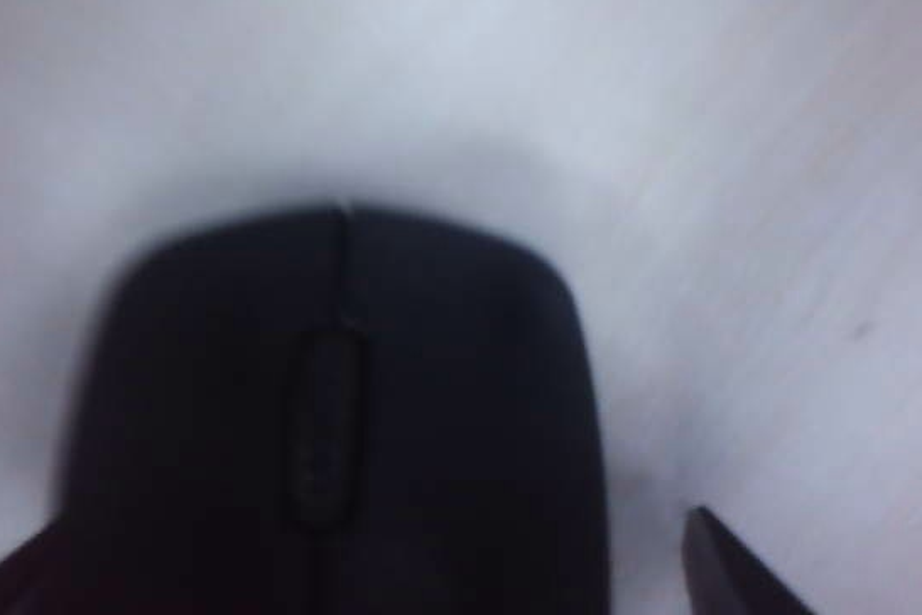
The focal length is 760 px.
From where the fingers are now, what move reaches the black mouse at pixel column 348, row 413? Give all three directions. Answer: left 0.005 metres; up 0.013 metres; forward 0.004 metres
